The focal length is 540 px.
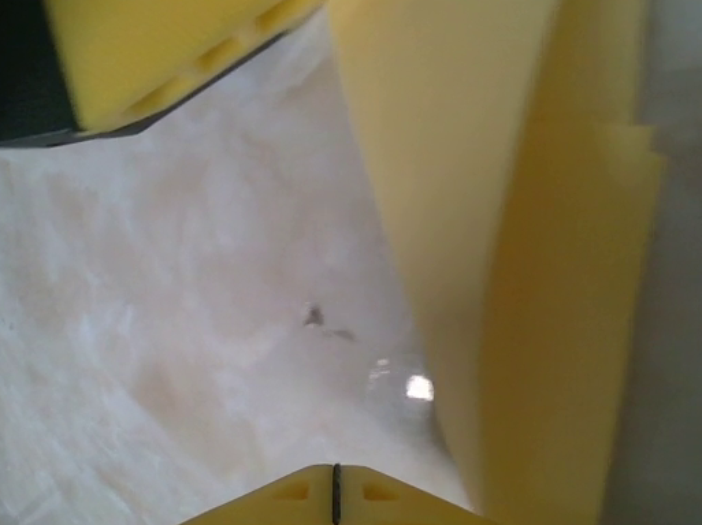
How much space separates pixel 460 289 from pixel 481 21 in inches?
1.58

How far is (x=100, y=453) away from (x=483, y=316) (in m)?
0.17

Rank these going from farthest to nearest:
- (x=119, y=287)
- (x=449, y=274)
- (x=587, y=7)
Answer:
(x=119, y=287)
(x=449, y=274)
(x=587, y=7)

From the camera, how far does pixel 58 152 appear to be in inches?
6.39

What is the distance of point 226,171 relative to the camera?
0.12 m

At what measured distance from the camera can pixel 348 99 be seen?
94mm

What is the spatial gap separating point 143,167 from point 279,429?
0.07 m

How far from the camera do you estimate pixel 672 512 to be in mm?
76

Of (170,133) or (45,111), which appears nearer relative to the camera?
(45,111)

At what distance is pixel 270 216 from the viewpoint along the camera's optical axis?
11.3 centimetres

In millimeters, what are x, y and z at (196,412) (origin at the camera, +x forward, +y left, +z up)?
(148, 44, -42)

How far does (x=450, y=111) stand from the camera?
8.4 centimetres

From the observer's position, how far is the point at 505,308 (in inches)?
3.35

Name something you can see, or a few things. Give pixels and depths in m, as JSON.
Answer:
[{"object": "paper", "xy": [513, 231], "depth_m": 0.082}]

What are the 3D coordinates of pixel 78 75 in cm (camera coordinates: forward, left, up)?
(7.7, 3.9, 2.7)

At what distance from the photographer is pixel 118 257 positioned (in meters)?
0.15

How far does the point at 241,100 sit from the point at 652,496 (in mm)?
100

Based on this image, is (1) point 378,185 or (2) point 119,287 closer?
(1) point 378,185
